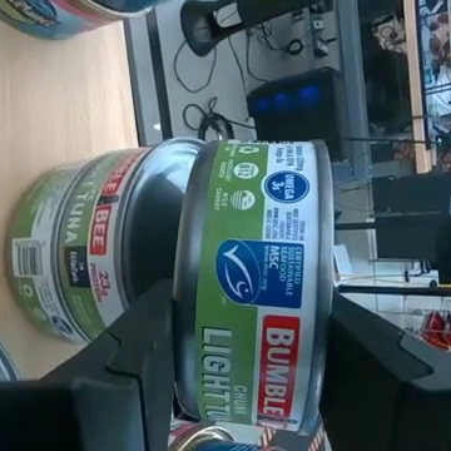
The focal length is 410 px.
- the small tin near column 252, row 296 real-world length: 7 centimeters.
